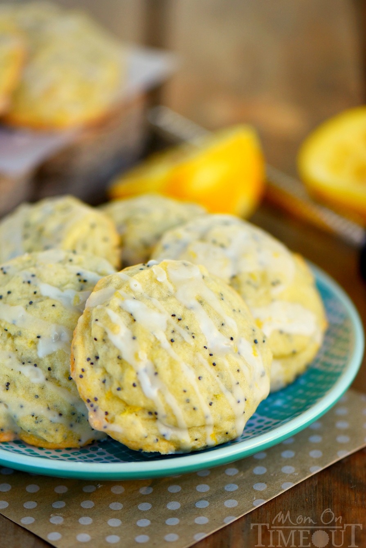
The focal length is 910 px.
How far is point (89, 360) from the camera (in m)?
0.278
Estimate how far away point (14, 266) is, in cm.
31.1
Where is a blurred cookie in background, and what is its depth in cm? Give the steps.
Pixel: (147, 222)
Opposite edges: (119, 234), (197, 204)
Span in pixels = sqrt((197 - 119)^2 + (234 - 204)^2) = 84 px
Physical span ≈ 3.3 cm
Distance = focal length * physical span / span in pixels = 910 * 3.3 / 84 = 35.8 cm
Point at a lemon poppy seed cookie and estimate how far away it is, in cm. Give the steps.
Pixel: (168, 358)
Opposite edges: (86, 307), (254, 412)
Span in pixels = sqrt((254 - 86)^2 + (412 - 307)^2) = 198 px
Physical span ≈ 6.1 cm
Distance = focal length * physical span / span in pixels = 910 * 6.1 / 198 = 28.0 cm
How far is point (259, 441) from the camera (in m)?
0.283
